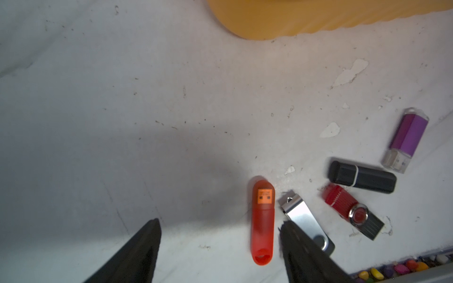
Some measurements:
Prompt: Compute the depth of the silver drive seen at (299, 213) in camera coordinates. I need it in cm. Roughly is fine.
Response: 13 cm

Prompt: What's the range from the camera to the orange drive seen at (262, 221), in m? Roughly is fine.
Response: 0.12 m

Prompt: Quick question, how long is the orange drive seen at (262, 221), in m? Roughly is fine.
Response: 0.07 m

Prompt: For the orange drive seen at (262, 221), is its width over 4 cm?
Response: no

